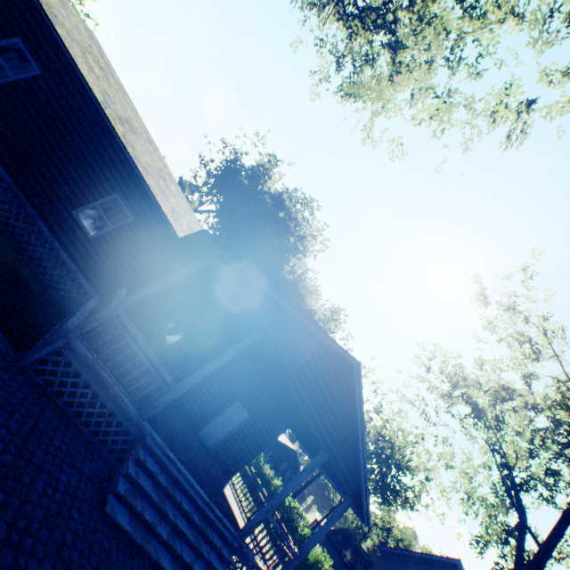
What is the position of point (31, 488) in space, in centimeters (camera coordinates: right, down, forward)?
(-372, 298, 418)

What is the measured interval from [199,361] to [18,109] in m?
10.5

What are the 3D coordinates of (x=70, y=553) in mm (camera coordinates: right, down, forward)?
(-3100, 3887, 4125)

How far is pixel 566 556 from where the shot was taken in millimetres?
12875

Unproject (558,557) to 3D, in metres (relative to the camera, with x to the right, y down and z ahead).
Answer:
(12.45, 12.41, 12.96)

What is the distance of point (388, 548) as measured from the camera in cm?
2752

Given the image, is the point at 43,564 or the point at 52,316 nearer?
the point at 43,564

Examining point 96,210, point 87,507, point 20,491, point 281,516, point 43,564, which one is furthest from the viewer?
point 281,516

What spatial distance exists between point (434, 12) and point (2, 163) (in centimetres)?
1705

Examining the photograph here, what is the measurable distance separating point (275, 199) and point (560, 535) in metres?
46.1

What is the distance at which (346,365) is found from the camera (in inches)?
375

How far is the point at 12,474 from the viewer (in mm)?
4035

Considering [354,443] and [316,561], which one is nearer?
[354,443]

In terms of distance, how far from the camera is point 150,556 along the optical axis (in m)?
5.76

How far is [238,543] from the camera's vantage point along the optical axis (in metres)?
8.16

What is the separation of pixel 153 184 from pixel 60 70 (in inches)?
171

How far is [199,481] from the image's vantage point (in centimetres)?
839

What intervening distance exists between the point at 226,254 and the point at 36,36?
32.0 feet

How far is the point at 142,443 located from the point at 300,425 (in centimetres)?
587

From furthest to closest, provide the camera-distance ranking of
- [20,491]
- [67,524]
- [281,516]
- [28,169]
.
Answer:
[281,516] → [28,169] → [67,524] → [20,491]

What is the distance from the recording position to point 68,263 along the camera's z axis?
32.5ft

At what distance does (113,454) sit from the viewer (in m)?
6.62

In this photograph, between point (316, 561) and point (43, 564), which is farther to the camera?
point (316, 561)
